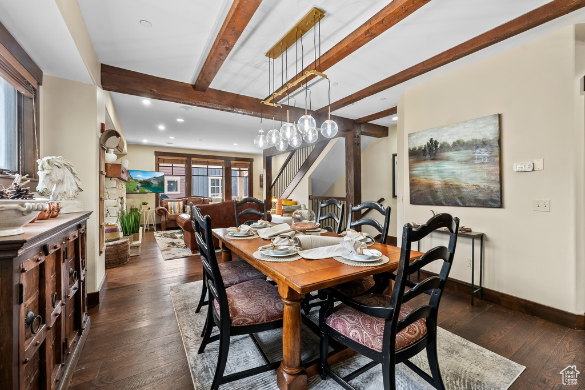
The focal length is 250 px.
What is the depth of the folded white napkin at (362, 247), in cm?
151.8
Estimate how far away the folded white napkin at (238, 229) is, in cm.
232.2
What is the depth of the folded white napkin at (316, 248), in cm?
169.4
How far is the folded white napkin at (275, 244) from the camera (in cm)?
163.8
